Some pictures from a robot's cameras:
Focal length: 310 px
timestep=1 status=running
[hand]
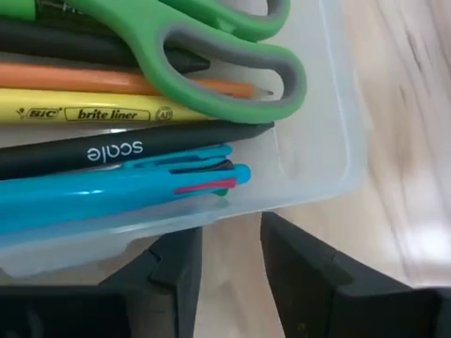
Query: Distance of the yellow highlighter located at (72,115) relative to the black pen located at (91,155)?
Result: 1.3 cm
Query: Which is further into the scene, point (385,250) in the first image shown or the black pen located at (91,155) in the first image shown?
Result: point (385,250) in the first image shown
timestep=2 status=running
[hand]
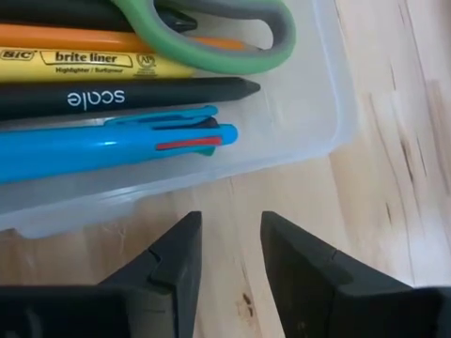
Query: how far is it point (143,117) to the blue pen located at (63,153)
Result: 2.8 cm
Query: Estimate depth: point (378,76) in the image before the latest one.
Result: 21.0 cm
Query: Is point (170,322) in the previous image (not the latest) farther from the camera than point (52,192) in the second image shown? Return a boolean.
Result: false
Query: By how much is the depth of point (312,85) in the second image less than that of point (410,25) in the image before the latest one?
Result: 7.1 cm
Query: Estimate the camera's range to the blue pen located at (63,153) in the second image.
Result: 8.2 cm
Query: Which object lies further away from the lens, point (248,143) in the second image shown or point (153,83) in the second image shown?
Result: point (248,143) in the second image shown
